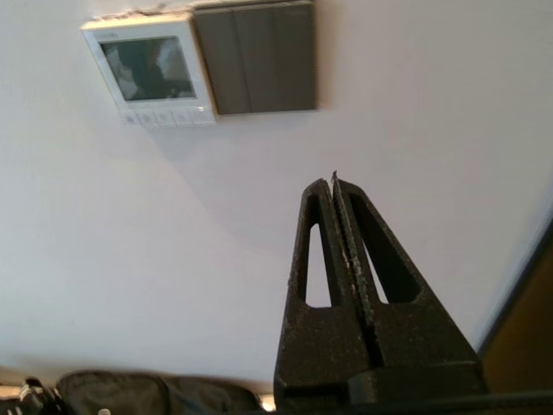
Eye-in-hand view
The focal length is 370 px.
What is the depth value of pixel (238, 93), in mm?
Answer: 311
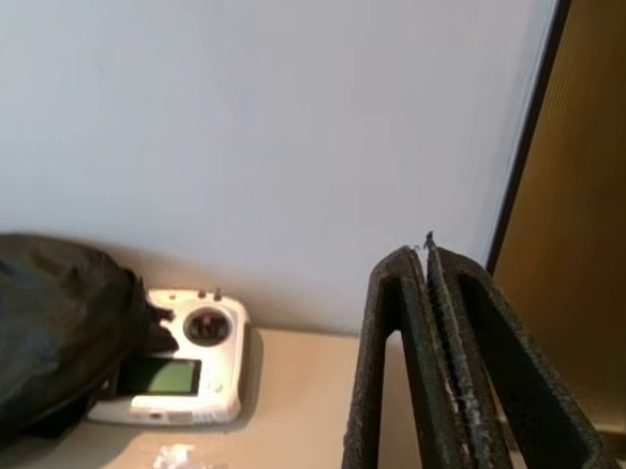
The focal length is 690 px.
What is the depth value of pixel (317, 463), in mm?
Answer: 743
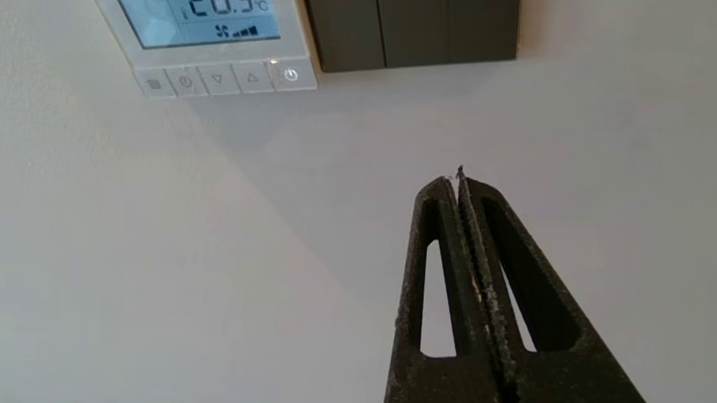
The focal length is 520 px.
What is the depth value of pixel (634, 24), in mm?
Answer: 222
